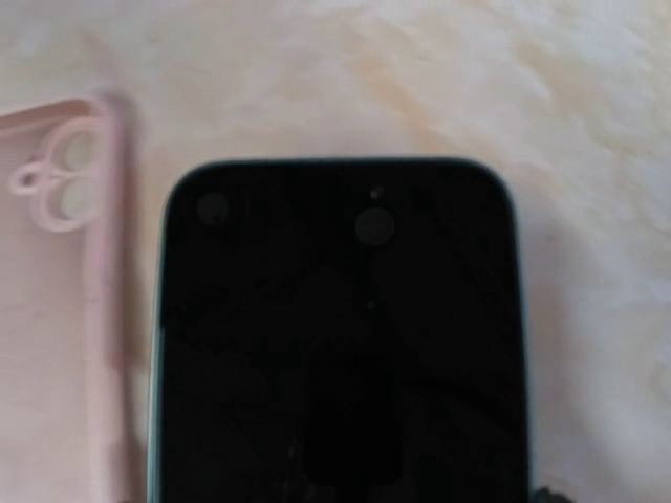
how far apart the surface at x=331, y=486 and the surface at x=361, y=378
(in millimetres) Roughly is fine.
20 millimeters

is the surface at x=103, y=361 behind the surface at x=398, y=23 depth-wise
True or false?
False

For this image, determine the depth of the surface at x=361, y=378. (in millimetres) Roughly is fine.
94 millimeters

